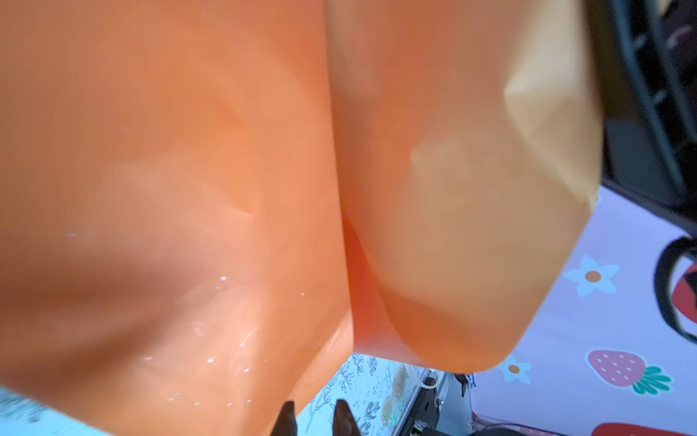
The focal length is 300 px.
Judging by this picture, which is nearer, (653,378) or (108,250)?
(108,250)

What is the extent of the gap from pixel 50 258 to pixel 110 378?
5.3 cm

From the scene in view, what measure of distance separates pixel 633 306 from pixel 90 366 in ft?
2.141

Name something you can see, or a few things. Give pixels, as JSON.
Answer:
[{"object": "paper", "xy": [180, 174]}]

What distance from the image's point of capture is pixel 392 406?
33.8 cm

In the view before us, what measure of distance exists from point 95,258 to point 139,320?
32mm

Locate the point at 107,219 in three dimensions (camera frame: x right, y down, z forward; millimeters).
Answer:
(-96, 0, 109)

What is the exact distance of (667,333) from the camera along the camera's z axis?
47.0 cm

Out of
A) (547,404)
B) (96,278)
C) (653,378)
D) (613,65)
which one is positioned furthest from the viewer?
(547,404)

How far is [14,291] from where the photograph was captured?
0.298 feet

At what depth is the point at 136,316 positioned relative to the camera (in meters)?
0.120

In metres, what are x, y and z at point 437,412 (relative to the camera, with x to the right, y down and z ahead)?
(0.131, 0.274, 0.437)

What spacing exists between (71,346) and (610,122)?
195mm

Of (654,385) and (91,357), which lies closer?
(91,357)

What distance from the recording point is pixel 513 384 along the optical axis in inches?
23.55

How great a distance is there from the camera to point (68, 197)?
10.0 centimetres

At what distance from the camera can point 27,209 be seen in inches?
3.61

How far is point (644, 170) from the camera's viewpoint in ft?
0.312
